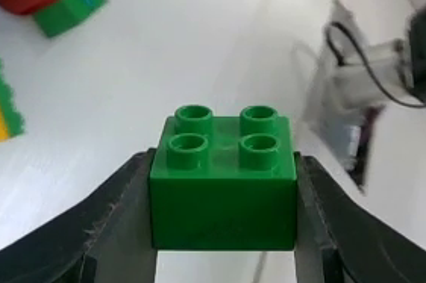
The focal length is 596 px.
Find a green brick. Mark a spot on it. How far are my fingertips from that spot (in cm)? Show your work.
Where the fingertips would meet: pixel (225, 168), depth ≈ 14.9 cm
Green brick: pixel (223, 162), depth ≈ 13.6 cm
Forward = object depth − fingertip depth = 13.6 − 14.9 = -1.3 cm
Right of the fingertips ≈ 0.0 cm
Down from the fingertips ≈ -0.3 cm
Total distance = √(forward² + right² + down²) = √((-1.3)² + 0.0² + (-0.3)²) = 1.3 cm
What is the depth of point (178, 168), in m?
0.133
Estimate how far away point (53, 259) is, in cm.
8.3
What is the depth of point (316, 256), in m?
0.093
